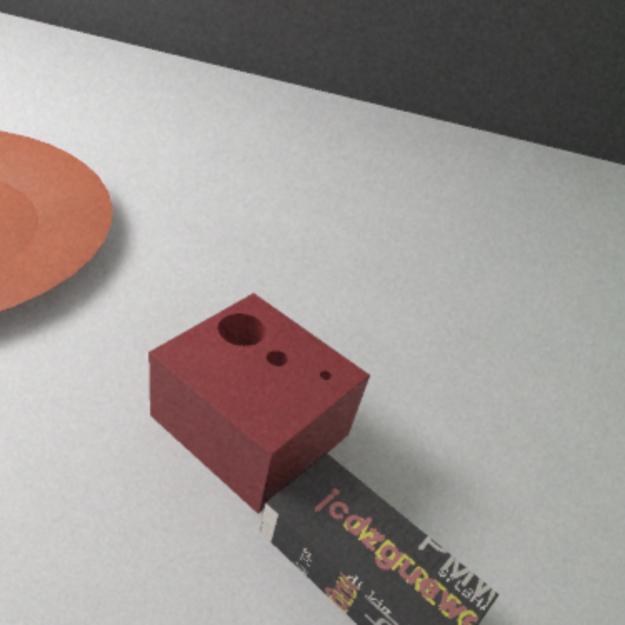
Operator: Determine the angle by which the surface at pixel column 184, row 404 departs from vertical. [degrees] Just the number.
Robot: 0
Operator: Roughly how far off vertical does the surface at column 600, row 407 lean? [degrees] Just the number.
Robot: 90
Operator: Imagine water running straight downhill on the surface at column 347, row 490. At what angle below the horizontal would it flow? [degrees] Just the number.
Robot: 0
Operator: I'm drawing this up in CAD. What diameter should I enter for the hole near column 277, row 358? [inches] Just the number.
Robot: 0.5
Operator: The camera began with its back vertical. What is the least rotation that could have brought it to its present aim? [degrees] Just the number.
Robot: 39
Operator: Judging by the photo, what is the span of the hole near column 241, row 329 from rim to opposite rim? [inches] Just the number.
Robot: 1.0
